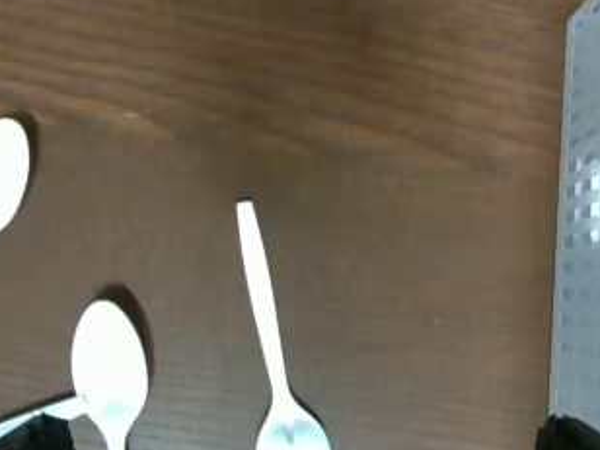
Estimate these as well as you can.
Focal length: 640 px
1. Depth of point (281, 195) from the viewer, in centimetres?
Point (281, 195) sits about 34 centimetres away.
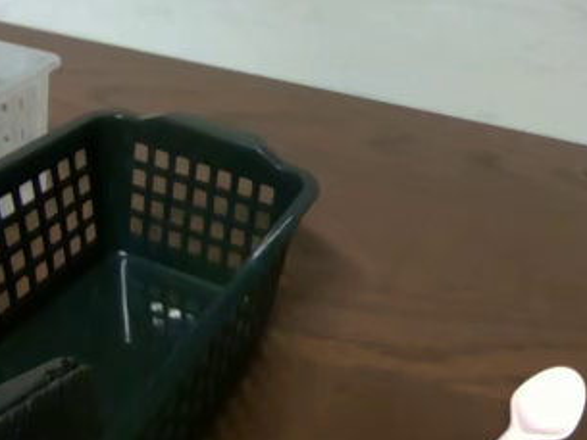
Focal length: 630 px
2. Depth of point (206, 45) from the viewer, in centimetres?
Point (206, 45) sits about 60 centimetres away.
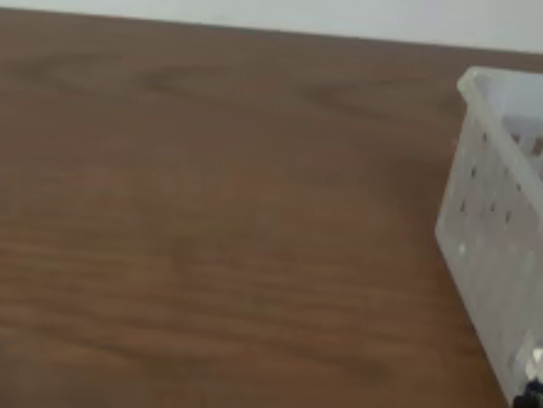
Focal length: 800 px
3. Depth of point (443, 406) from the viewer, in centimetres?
Point (443, 406) sits about 35 centimetres away.
